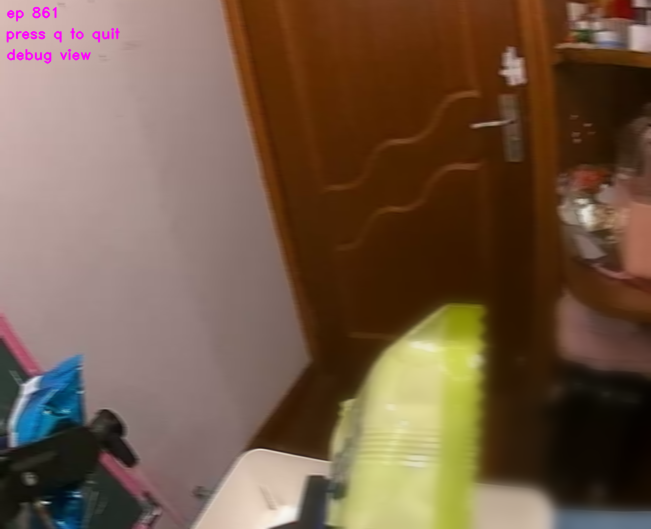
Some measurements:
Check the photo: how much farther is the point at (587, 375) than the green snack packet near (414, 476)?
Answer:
approximately 83.8 centimetres
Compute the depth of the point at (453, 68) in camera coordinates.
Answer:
approximately 114.1 centimetres
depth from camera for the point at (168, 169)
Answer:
approximately 114.9 centimetres
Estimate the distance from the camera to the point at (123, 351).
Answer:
approximately 100.7 centimetres
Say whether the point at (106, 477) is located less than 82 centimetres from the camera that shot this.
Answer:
yes
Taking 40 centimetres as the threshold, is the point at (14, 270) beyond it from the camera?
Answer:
yes
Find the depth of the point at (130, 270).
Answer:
approximately 103.8 centimetres
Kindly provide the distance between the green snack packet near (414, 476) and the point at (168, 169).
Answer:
approximately 119.7 centimetres
